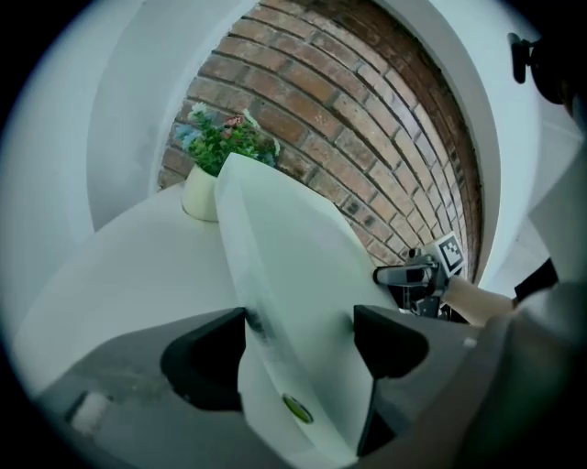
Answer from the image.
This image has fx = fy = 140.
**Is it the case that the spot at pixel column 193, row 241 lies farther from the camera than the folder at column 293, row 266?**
Yep.

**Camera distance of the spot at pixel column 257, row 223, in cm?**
9.6

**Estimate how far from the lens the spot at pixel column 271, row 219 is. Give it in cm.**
10.4

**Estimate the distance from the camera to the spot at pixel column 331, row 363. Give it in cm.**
6.8

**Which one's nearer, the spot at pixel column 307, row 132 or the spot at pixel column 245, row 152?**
spot at pixel column 245, row 152

